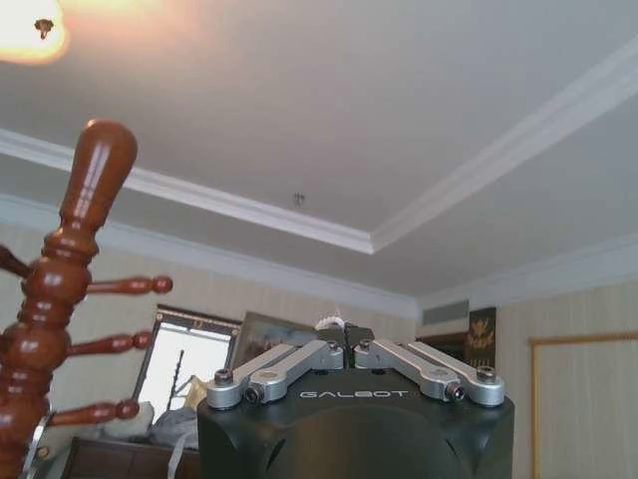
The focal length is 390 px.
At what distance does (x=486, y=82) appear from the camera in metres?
1.47

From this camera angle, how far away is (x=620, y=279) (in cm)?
219.2

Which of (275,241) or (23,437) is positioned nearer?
(23,437)

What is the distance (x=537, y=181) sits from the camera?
5.973 feet

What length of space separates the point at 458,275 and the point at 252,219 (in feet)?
5.77

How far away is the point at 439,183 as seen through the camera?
7.222 ft

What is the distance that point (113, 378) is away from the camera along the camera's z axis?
10.445 ft

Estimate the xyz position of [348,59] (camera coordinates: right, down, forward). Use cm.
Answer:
(10.2, -70.2, 148.7)

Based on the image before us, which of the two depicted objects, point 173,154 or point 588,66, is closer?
point 588,66

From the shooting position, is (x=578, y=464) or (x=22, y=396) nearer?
(x=22, y=396)

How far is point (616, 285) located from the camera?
2.21 meters

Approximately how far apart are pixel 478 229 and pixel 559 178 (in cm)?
66.8

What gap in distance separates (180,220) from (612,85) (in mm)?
2807

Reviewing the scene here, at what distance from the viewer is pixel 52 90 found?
6.547 feet

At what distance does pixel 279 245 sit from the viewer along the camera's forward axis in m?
3.35

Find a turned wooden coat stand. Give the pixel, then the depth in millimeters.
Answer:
(55, 299), 546 millimeters

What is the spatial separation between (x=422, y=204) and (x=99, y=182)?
205.0cm

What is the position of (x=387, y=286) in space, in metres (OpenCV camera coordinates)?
(0.662, 0.428, 3.962)
